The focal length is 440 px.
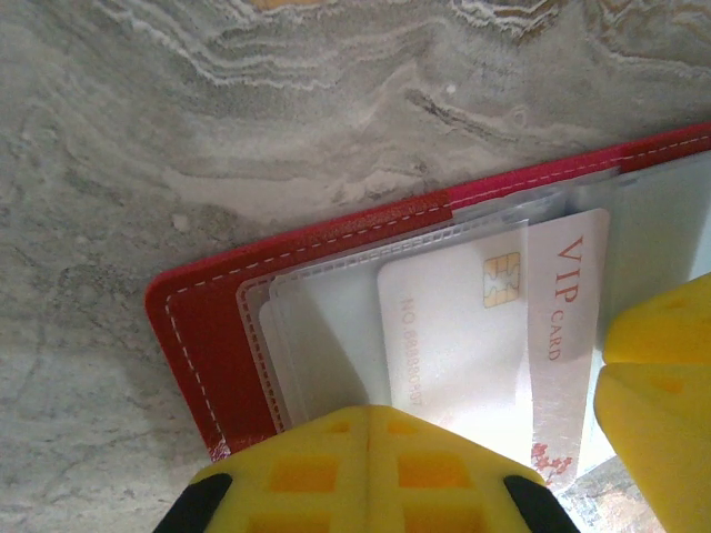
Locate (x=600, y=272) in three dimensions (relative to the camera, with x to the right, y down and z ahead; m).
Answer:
(0.056, 0.001, 0.101)

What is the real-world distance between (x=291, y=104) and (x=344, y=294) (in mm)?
35

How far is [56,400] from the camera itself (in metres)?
0.08

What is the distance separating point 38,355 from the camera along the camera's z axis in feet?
0.24

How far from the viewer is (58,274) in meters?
0.07

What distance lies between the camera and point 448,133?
0.272 feet

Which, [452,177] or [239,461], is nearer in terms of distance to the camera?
[239,461]

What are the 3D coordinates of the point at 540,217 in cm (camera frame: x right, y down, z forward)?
(3.8, -1.1, 9.1)

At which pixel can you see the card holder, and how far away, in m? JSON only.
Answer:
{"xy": [191, 333], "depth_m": 0.077}

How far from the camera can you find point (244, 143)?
7.1 centimetres

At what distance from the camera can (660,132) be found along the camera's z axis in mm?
102

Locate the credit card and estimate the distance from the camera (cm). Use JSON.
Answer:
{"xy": [444, 333], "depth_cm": 9.1}

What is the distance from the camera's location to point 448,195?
8.6 centimetres

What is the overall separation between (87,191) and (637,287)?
0.12 m

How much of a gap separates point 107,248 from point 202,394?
0.03 metres

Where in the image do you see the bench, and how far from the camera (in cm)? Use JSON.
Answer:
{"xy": [222, 100], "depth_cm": 6.7}

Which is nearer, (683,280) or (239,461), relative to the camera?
(239,461)

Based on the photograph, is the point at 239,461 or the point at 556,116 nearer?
the point at 239,461

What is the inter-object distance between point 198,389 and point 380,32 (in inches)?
2.80

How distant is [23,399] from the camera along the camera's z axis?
74 millimetres
